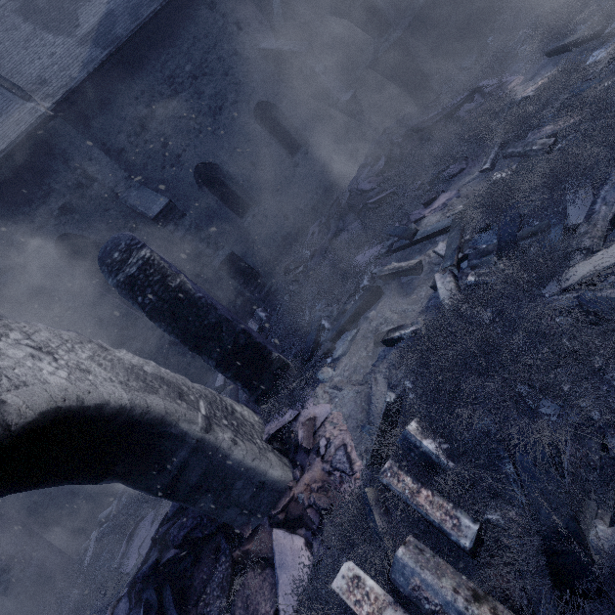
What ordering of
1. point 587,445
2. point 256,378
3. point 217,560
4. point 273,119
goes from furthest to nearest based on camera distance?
point 273,119
point 256,378
point 217,560
point 587,445

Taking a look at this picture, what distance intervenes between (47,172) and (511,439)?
34.6 ft

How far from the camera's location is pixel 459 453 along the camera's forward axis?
2.66m

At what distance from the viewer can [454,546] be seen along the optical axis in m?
2.26

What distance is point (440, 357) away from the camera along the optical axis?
3.16 m

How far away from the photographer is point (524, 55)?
7265 mm

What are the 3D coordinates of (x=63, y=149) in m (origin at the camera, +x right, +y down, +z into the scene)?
(-6.10, -3.95, 7.86)

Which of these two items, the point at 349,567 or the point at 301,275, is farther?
the point at 301,275

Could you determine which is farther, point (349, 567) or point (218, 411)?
point (218, 411)

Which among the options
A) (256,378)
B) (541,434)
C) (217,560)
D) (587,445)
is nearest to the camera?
(587,445)

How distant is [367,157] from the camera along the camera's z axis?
10147 millimetres

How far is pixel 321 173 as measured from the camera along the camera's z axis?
36.7ft

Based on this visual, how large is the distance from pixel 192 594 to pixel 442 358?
393 centimetres

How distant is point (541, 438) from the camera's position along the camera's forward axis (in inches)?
87.0

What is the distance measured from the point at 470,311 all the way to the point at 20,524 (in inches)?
445

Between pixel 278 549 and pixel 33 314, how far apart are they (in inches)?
326

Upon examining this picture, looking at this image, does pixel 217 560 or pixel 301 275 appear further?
pixel 301 275

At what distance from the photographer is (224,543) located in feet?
12.2

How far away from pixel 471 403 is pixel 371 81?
11.8m

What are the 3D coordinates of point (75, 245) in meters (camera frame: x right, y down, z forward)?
(-6.18, -1.64, 8.38)

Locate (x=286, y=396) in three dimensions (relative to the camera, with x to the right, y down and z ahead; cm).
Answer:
(-34, 149, 523)

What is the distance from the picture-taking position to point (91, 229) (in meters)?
8.22

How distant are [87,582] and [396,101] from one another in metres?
15.4
